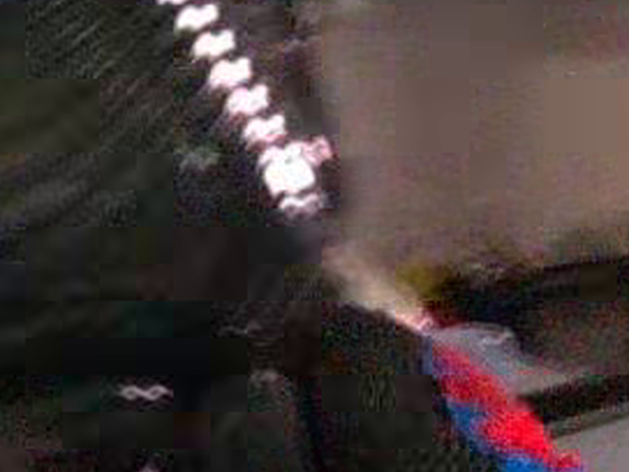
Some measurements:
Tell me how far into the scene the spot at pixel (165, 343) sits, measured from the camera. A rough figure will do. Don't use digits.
Forty-one centimetres
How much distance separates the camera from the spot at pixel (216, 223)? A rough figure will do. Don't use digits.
Forty-two centimetres
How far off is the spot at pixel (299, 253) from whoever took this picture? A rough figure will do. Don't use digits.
Forty-five centimetres
